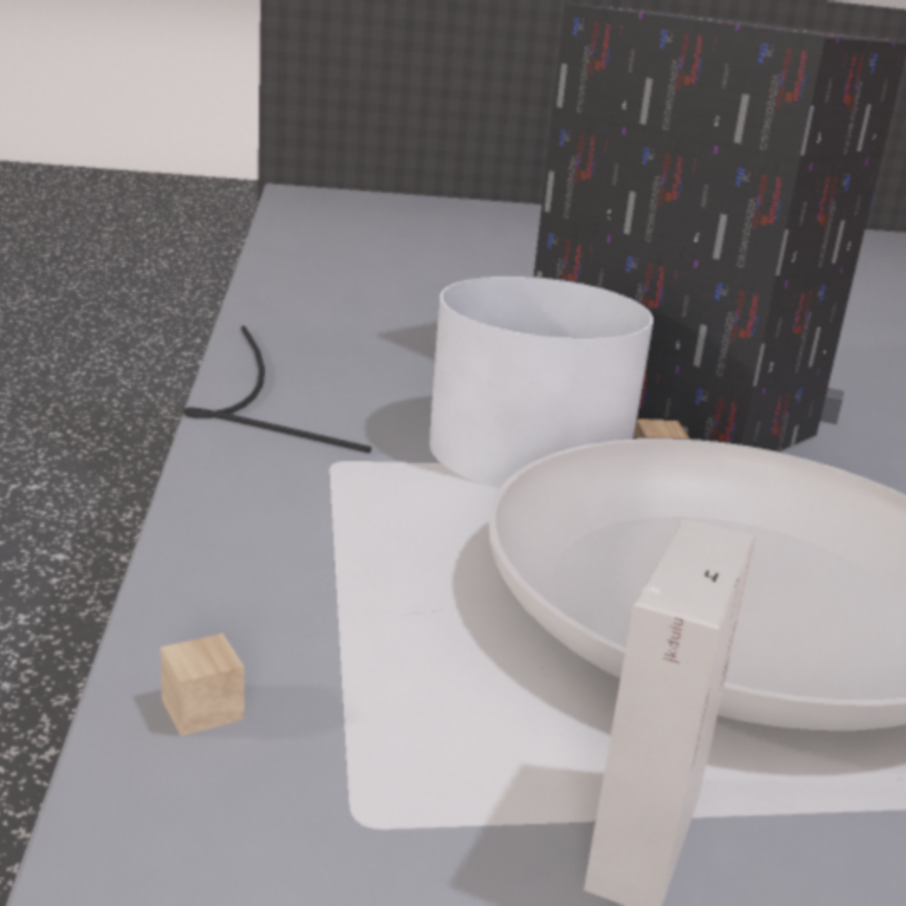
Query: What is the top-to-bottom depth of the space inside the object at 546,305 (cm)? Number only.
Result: 9.0
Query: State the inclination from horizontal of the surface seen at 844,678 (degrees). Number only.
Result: 0
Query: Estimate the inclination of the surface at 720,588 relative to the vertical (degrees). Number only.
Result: 90
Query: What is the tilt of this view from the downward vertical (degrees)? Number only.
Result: 66
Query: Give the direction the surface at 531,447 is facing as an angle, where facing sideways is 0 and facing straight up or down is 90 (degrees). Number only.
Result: 1
